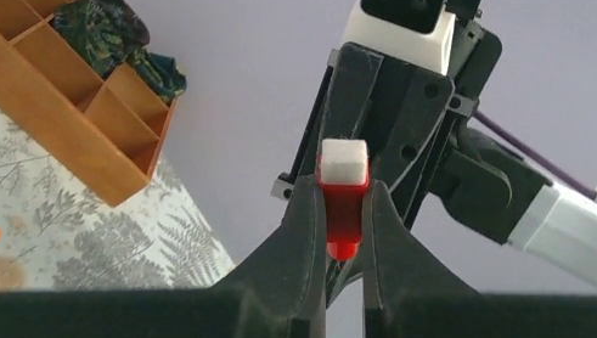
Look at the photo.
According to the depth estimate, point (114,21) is 66 cm from the camera.
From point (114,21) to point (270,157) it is 27 cm.
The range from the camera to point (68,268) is 45 cm.
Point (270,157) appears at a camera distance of 77 cm.
